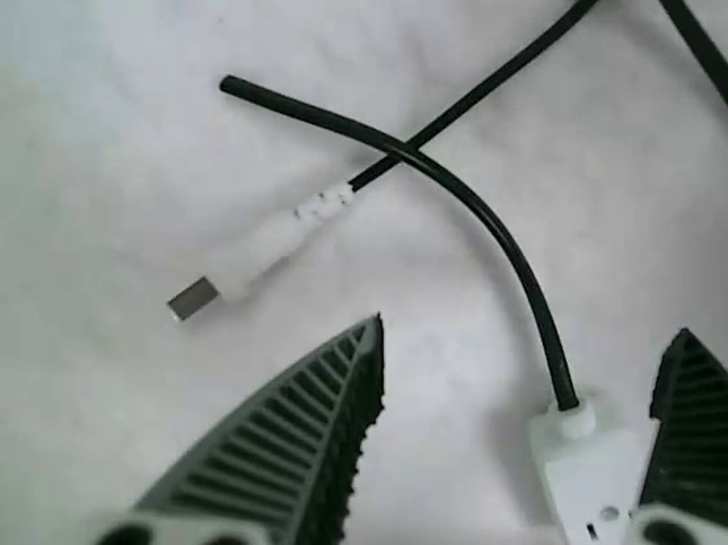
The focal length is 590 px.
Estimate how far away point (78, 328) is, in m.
0.168
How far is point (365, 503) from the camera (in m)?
0.187
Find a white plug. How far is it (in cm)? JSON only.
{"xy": [241, 261], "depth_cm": 14.2}
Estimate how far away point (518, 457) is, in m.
0.180
